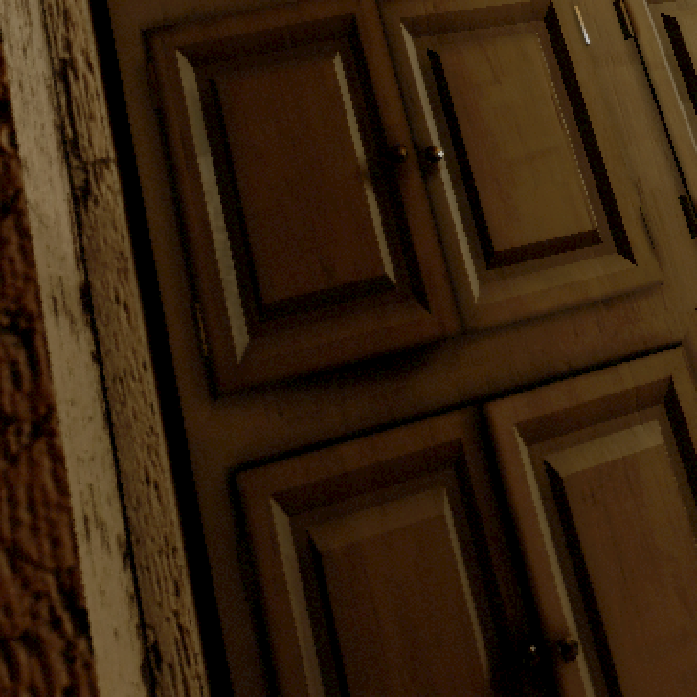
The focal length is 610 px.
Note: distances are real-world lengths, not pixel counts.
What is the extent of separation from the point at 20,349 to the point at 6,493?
0.12m

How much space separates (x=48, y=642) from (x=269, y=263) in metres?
0.40

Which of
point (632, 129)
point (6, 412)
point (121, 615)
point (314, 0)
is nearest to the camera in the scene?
point (6, 412)

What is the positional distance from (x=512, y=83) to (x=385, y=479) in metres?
0.55

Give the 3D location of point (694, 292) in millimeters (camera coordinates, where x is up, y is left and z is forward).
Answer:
(78, -481, 800)

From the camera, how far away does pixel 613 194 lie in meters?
0.79

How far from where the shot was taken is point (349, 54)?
0.77m

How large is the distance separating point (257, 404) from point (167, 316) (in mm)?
149

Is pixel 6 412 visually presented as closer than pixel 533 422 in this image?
Yes

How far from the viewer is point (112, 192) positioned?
0.74 metres

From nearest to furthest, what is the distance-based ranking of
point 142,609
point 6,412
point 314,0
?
point 6,412 → point 142,609 → point 314,0

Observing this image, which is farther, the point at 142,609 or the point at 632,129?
the point at 632,129

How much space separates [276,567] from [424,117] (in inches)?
22.7

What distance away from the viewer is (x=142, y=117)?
2.53ft

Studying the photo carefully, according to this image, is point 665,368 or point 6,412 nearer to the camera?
point 6,412

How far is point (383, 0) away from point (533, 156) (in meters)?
0.30

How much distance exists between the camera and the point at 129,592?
26.8 inches

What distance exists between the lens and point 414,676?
2.45 feet

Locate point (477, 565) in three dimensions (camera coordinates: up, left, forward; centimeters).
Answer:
(-25, -16, 77)

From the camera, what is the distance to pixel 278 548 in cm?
75

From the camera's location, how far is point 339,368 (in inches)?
30.3

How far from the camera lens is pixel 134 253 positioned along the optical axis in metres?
0.78

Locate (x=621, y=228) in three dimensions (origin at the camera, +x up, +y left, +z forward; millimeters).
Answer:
(165, -378, 794)
